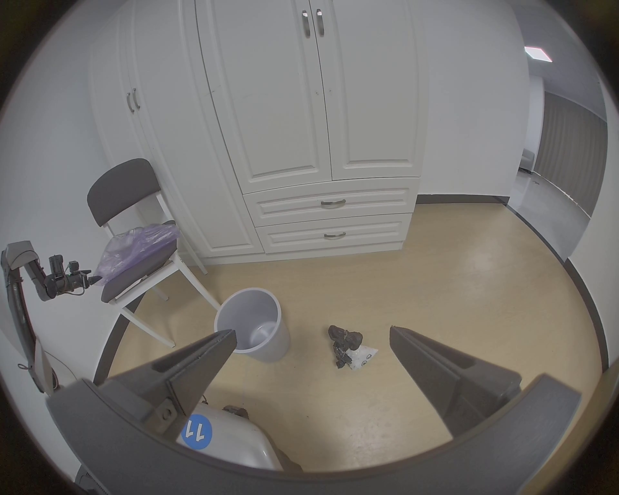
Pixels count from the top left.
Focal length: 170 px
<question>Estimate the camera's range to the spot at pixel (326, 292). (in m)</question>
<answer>0.791 m</answer>
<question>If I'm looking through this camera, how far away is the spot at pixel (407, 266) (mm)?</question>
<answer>827 mm</answer>
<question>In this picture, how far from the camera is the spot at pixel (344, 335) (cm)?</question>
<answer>49.7 cm</answer>
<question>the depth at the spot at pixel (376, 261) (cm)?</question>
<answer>89.0 cm</answer>
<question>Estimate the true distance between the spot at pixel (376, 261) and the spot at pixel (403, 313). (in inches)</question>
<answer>12.9 in</answer>
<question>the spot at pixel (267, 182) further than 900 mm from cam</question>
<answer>no</answer>
